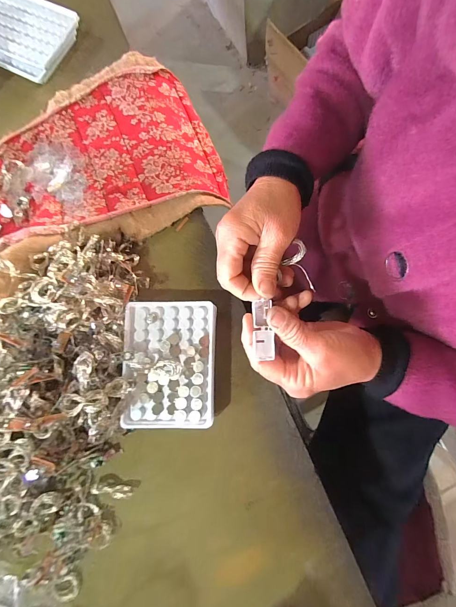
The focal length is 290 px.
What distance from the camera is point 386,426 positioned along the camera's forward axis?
1.344 feet

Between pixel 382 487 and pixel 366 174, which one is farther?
pixel 382 487

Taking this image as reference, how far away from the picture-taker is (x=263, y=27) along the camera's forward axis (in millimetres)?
954

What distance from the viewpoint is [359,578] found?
31.1 cm

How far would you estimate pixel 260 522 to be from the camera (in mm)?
325

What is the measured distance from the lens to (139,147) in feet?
1.232

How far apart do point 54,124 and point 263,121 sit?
974 mm

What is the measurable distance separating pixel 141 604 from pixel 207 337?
27.5 cm

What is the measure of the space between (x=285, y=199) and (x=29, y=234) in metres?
0.276

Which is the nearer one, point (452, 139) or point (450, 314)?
point (452, 139)

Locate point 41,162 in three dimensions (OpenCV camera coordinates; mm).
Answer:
(-233, -187, 391)

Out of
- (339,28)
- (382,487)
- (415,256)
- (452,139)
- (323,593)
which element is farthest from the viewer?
(382,487)

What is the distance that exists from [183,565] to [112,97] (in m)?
0.559

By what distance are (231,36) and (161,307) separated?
4.380 ft

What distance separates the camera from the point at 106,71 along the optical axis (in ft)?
1.280

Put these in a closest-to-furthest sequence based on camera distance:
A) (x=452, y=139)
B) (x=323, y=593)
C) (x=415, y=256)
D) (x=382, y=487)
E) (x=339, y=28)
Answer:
(x=452, y=139) → (x=415, y=256) → (x=339, y=28) → (x=323, y=593) → (x=382, y=487)

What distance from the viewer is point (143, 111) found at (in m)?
0.378

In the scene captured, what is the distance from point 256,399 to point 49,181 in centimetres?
37.2

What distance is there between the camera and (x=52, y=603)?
1.130 ft

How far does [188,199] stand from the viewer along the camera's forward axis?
1.173 feet

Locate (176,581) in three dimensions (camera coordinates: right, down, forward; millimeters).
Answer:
(-46, 280, 334)

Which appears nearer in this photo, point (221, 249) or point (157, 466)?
point (221, 249)

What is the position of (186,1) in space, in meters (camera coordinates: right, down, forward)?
(-0.168, -1.358, 1.203)
